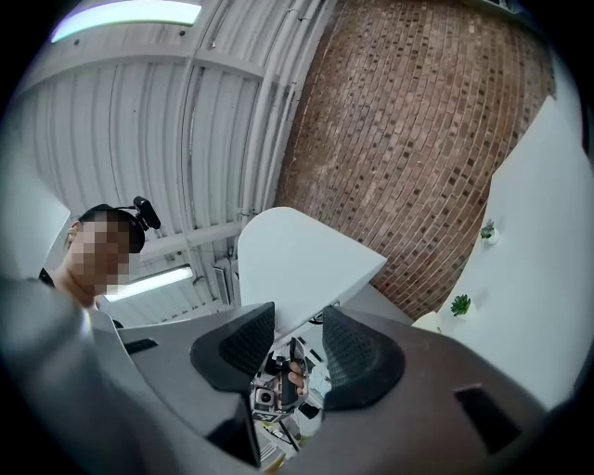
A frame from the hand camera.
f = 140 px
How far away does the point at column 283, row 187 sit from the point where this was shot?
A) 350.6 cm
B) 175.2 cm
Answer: B
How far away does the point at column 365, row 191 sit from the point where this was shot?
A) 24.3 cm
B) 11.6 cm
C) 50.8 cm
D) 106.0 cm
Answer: D
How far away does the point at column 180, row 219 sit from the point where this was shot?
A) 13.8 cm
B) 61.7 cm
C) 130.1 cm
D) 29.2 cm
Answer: C
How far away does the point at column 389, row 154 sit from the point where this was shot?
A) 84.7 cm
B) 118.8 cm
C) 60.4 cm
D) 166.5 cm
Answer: A
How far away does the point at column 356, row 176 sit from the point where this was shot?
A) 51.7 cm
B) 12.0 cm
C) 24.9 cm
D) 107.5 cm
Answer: D
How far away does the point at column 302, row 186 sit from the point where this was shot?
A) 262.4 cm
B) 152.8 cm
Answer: B
